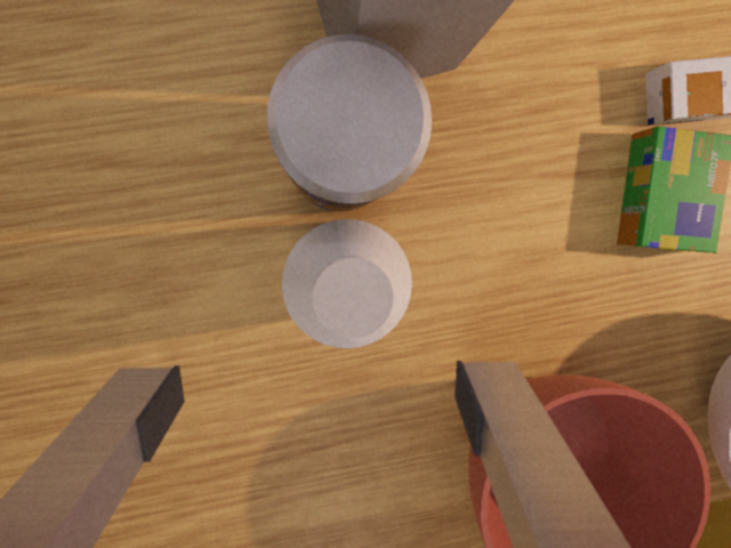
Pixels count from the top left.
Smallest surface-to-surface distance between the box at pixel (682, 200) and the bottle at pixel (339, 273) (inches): 6.3 inches
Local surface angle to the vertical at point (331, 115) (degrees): 90°
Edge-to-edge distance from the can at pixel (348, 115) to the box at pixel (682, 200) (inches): 6.3 inches
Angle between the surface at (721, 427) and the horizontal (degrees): 75°
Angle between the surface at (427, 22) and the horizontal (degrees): 90°
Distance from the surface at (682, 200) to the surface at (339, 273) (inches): 9.8 inches
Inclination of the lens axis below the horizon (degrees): 82°
